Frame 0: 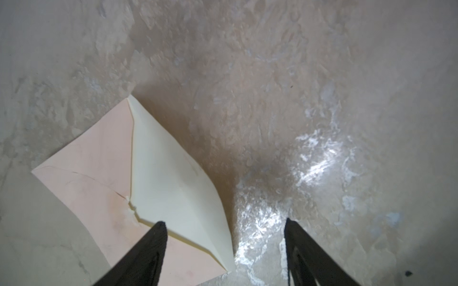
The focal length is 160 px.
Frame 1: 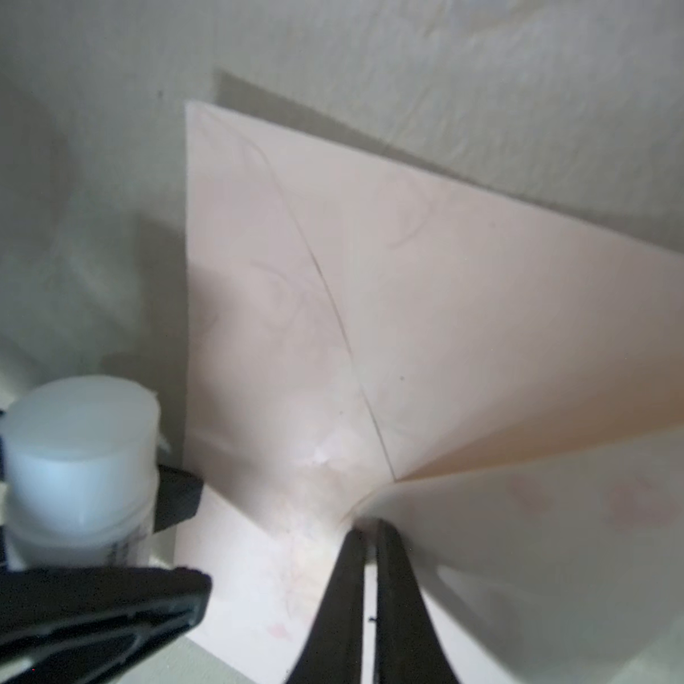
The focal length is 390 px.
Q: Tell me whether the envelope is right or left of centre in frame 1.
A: Right
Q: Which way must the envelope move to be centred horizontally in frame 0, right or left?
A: Right
